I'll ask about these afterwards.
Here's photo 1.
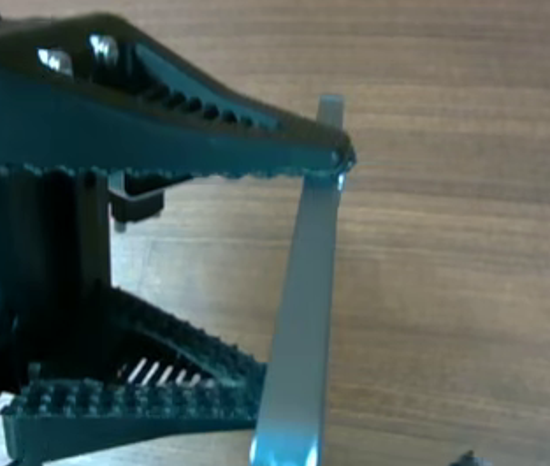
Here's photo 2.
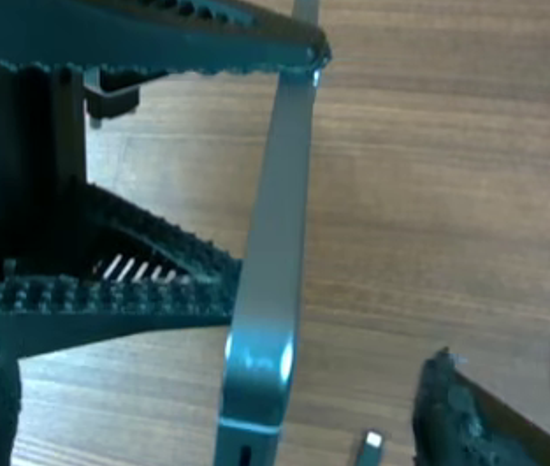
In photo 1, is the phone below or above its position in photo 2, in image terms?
below
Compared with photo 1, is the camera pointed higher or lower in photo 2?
lower
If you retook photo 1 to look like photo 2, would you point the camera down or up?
down
